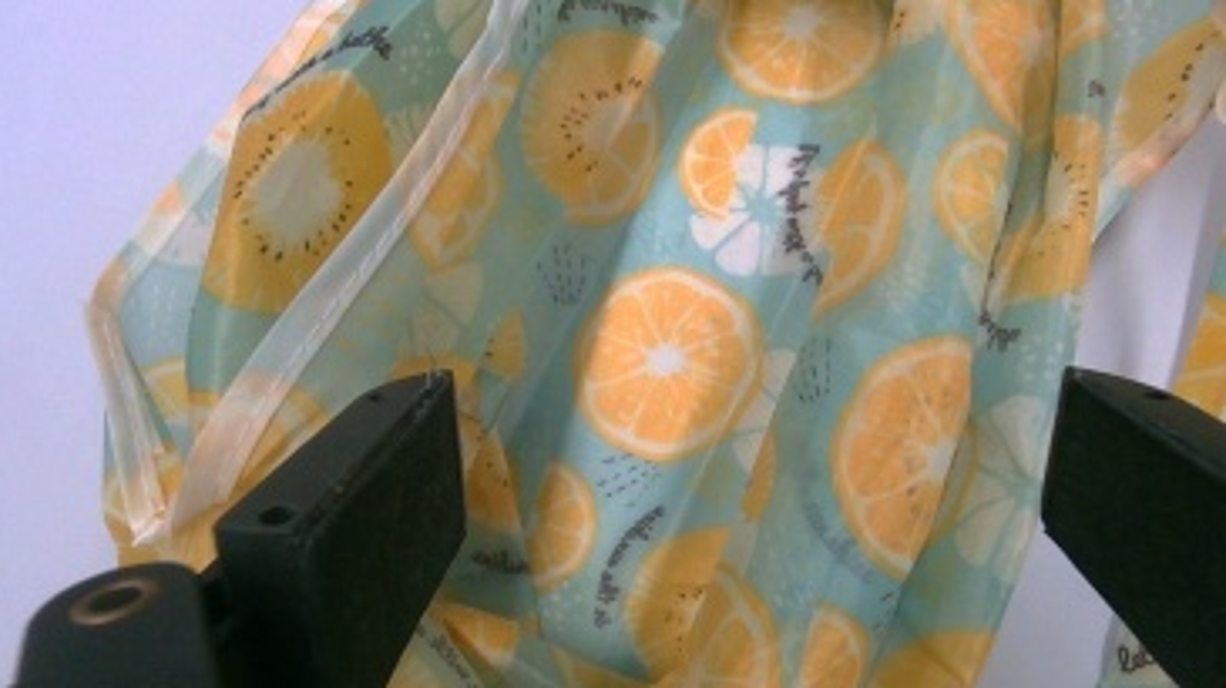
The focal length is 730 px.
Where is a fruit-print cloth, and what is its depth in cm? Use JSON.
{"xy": [707, 199], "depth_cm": 20.8}
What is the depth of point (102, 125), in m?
0.236
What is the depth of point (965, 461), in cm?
16.5
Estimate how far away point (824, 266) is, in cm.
17.8
